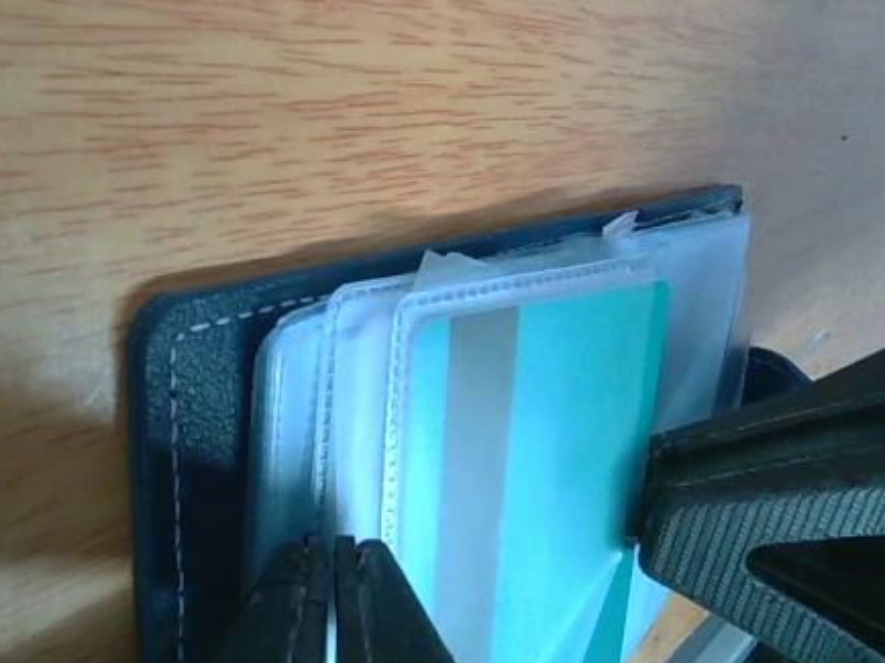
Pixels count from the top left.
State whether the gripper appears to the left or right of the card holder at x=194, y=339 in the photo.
right
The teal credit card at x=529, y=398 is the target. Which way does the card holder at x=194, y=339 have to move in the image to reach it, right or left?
right
